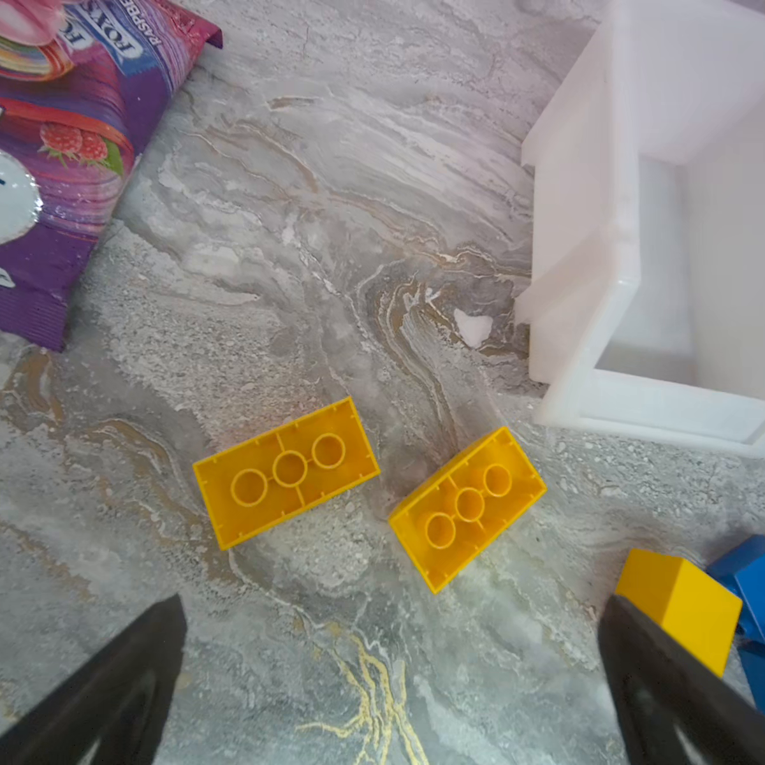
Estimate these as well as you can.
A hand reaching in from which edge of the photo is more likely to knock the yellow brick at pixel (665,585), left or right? right
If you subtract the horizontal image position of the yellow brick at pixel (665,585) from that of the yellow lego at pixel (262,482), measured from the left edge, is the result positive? no
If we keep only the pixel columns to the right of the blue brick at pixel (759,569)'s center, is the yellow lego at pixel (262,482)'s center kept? no
